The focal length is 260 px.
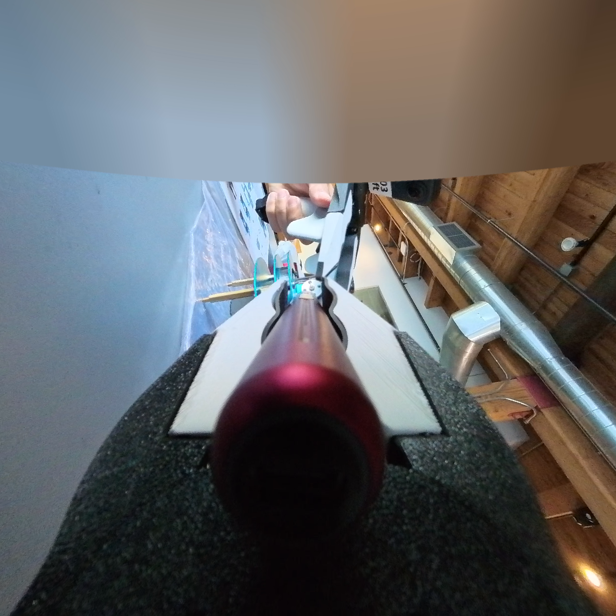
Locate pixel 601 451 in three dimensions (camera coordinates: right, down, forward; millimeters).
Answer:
(2417, 1185, 2129)

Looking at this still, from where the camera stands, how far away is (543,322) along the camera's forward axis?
3010 millimetres

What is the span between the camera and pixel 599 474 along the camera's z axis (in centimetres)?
204.3

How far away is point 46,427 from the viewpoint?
0.082 meters

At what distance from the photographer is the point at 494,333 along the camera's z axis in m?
2.784

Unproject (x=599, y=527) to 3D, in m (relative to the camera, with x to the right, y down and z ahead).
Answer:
(3.128, 2.356, 2.776)

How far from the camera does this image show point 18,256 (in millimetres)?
83

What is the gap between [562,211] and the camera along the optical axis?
2.592 m

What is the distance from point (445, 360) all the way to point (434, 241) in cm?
170.9

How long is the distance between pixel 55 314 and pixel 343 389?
107 mm

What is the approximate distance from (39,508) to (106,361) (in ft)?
0.162

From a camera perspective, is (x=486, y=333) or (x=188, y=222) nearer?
(x=188, y=222)

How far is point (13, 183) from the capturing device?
0.281 feet

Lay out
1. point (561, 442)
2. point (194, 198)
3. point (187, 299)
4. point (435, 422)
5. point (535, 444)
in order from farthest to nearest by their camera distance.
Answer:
point (535, 444)
point (561, 442)
point (194, 198)
point (187, 299)
point (435, 422)

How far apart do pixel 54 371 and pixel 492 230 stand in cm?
446.5

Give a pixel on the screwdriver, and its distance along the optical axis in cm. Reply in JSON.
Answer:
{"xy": [300, 383], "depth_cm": 4.3}

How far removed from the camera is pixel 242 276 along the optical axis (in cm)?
35.5

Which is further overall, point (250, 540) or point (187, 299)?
point (187, 299)
